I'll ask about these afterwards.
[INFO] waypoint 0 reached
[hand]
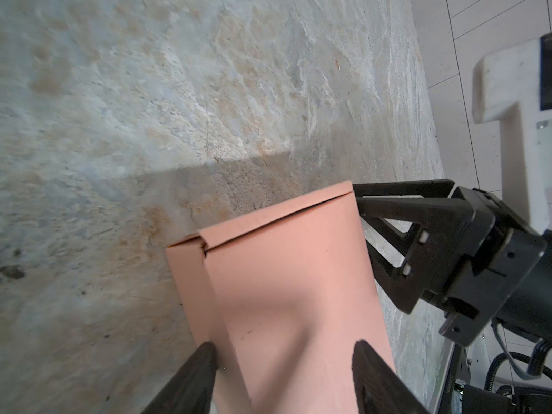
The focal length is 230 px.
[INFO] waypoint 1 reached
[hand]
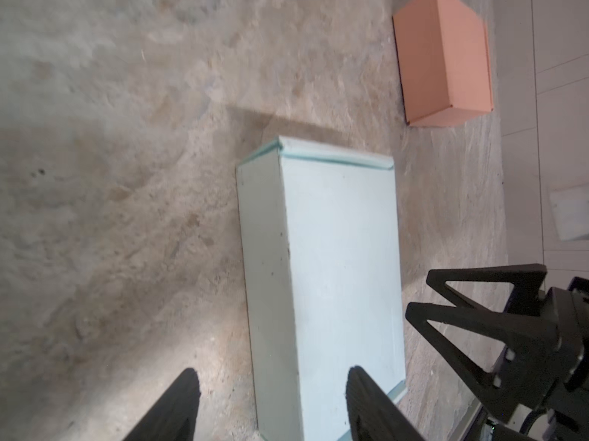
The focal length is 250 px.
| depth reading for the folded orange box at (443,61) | 25.4 cm. |
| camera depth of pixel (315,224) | 13.0 cm. |
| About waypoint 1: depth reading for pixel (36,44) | 9.3 cm. |
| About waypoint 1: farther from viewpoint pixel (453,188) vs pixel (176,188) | Pixel (453,188). |
